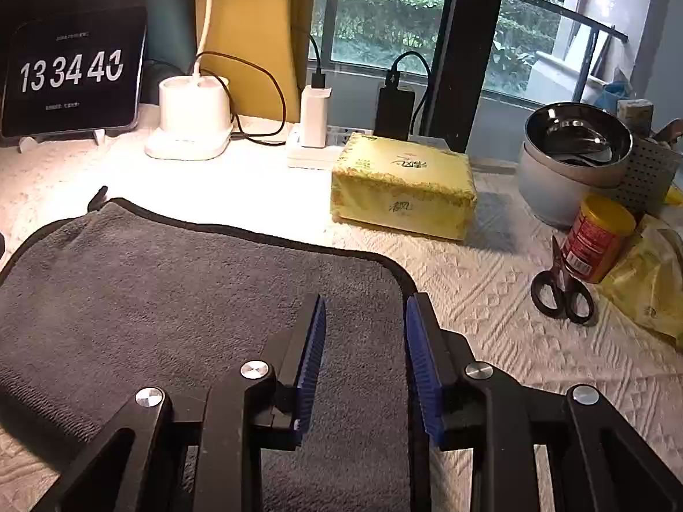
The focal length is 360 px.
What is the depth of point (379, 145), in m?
0.33
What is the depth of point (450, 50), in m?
0.47
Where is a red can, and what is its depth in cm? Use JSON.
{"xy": [599, 244], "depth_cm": 25.5}
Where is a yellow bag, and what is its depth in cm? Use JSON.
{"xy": [654, 282], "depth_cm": 21.8}
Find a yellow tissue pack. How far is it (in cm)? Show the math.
Pixel: (405, 190)
Endpoints: (331, 173), (476, 200)
Apparent span = sqrt((476 - 331)^2 + (200 - 173)^2) = 147 px
True span: about 11.9 cm
Distance = focal length * true span / apparent span = 360 * 11.9 / 147 = 29.1 cm
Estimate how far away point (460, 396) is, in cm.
7.4
